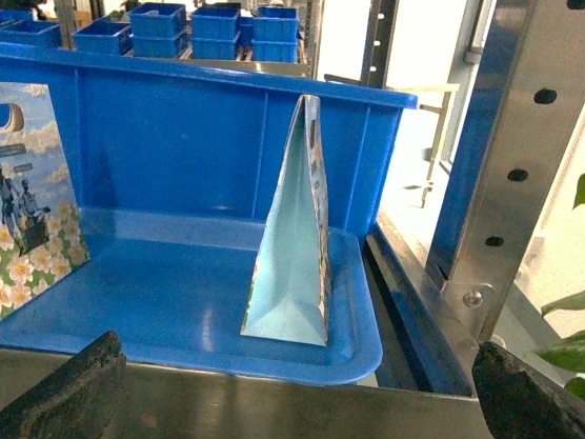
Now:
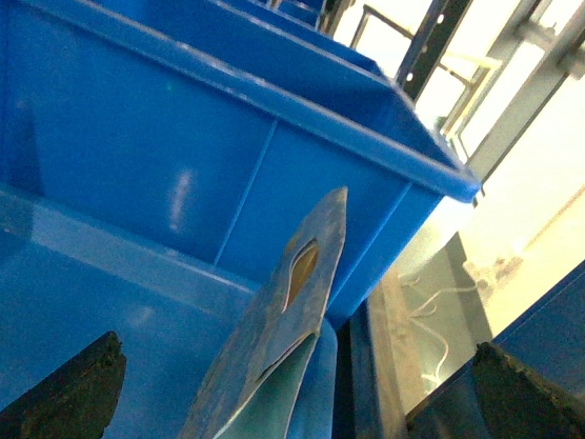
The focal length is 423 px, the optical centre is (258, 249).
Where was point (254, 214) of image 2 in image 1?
[270, 168]
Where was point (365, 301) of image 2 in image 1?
[374, 222]
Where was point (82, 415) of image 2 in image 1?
on the gripper
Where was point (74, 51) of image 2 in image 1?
[127, 91]
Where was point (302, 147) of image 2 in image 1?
[289, 107]
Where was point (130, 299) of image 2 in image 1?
[198, 253]
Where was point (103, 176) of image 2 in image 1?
[159, 174]
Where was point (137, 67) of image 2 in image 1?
[169, 88]
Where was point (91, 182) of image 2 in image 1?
[151, 182]
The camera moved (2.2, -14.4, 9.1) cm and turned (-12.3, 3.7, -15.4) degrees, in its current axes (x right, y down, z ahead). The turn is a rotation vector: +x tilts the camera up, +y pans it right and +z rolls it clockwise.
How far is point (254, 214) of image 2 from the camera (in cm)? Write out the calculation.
Match in image 1: (270, 168)
Lens distortion: small
Without the rotation = (270, 168) rotated by (12.3, -3.7, 15.4) degrees = (278, 72)
Disparity in y = 72 - 214 = -142 px
Pixels from centre = 72 - 249 = -177 px
Depth = (focal length * move down - pixels from centre * move ahead) / disparity = (423 * (-14.4) - (-177) * 9.1) / (-142) = (-6091.2 - (-1610.7)) / (-142) = -4480.5 / (-142) = 31.6 cm
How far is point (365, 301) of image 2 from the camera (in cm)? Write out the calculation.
Match in image 1: (374, 222)
Lens distortion: small
Without the rotation = (374, 222) rotated by (12.3, -3.7, 15.4) degrees = (364, 160)
Disparity in y = 160 - 301 = -141 px
Pixels from centre = 160 - 249 = -89 px
Depth = (focal length * move down - pixels from centre * move ahead) / disparity = (423 * (-14.4) - (-89) * 9.1) / (-141) = (-6091.2 - (-809.9)) / (-141) = -5281.3 / (-141) = 37.5 cm
